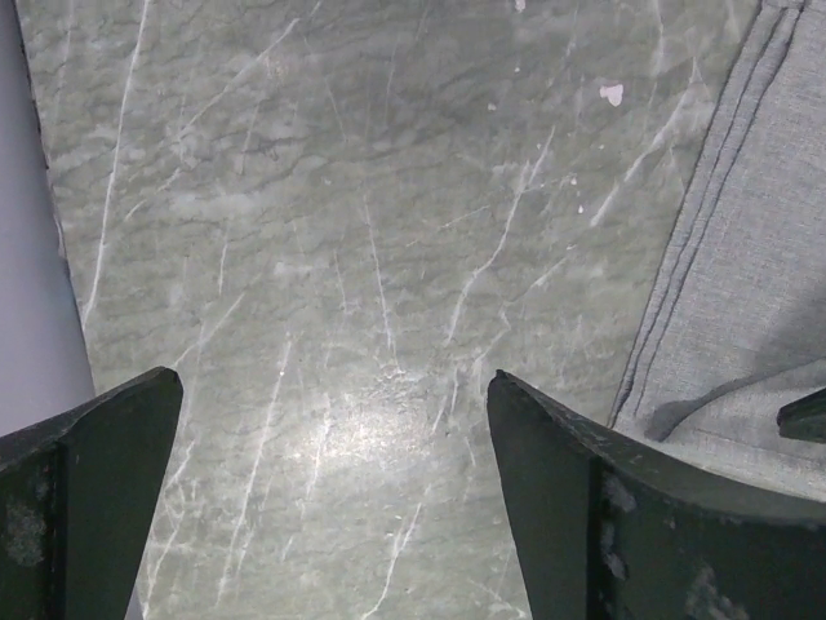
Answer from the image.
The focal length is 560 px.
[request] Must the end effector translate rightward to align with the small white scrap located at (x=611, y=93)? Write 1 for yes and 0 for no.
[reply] 1
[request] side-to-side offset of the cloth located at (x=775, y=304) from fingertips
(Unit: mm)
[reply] 240 millimeters right
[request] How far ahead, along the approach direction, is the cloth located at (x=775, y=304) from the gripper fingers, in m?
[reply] 0.120 meters
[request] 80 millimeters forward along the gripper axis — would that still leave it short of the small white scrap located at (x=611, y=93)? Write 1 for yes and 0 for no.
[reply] 1
